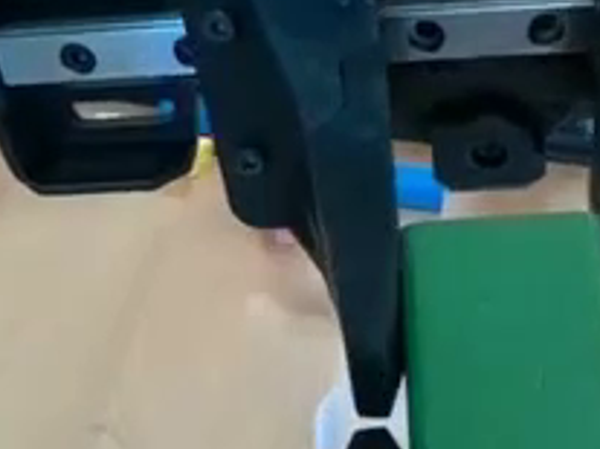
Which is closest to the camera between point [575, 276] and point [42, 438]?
Closer: point [575, 276]
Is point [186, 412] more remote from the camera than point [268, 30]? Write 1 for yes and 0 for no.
1
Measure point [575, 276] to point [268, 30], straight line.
Close to 0.060 m.
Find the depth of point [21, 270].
The camera is 0.479 m from point [21, 270].
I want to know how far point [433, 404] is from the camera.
0.097 m, roughly.
